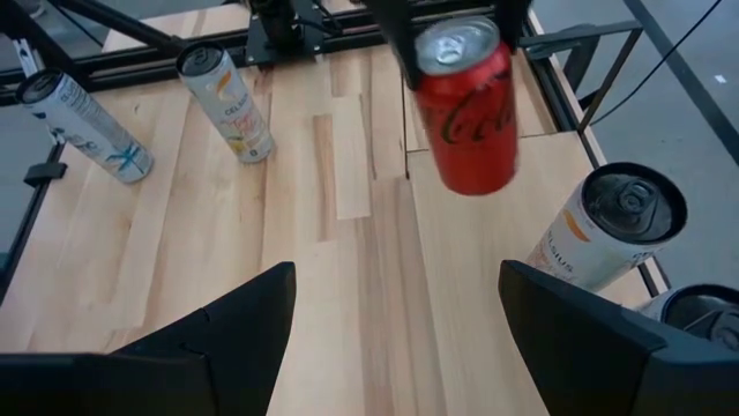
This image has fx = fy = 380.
- Tell me the width of the white can at (x=209, y=74) in the real world. (in m)
- About 0.054 metres.
- How long is the white can at (x=209, y=74) please, in m?
- About 0.155 metres.
- Give the depth of the white can at (x=209, y=74) relative to the camera. (in m)
- About 0.391 metres.
- What's the range from the camera to the red cola can at (x=465, y=103), in m?
- About 0.235 metres.
